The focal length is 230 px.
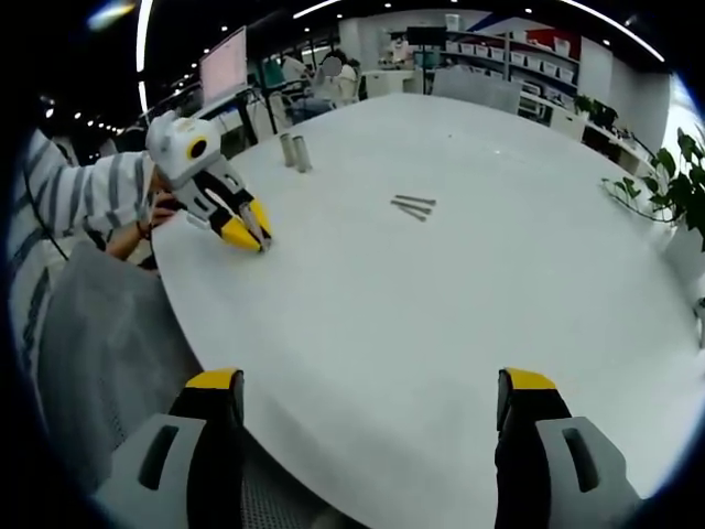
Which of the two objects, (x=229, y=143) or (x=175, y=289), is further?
(x=229, y=143)

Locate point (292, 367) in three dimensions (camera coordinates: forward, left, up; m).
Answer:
(0.169, 0.057, -0.078)

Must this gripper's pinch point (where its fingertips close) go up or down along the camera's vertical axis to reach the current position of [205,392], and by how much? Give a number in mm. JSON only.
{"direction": "up", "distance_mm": 17}

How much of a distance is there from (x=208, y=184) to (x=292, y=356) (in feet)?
0.729

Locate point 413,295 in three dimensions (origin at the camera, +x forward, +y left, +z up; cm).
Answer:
(19.9, -4.3, -2.3)

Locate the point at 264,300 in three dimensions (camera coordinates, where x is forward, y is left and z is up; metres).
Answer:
(0.213, 0.096, -0.030)

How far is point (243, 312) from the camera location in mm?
206

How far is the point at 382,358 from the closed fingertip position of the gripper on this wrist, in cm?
4.4

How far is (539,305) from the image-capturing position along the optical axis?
0.174 m

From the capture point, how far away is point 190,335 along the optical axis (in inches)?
7.59

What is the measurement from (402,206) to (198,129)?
25.4 centimetres

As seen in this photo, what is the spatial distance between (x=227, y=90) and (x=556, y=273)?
0.950 metres

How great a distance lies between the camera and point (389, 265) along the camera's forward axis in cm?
22.4

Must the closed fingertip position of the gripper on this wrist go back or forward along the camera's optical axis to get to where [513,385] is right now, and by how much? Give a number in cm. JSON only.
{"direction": "back", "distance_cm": 5.8}

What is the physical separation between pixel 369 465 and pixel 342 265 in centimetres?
17.9

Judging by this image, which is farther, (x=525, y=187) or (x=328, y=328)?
(x=525, y=187)

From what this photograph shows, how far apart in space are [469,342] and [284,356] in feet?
0.491

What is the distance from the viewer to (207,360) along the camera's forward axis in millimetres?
174

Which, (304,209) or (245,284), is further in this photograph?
(304,209)

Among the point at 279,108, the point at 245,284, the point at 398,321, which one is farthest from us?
the point at 279,108

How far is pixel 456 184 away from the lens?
30.6cm

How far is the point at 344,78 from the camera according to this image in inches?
67.60

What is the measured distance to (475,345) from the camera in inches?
6.43

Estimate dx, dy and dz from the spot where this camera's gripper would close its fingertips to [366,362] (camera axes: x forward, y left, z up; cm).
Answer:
(4.2, 0.2, -0.8)

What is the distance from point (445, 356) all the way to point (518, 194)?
0.274m

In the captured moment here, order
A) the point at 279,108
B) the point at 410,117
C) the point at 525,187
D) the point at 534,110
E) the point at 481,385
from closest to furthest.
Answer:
the point at 481,385, the point at 525,187, the point at 410,117, the point at 279,108, the point at 534,110

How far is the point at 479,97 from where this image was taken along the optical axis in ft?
2.395
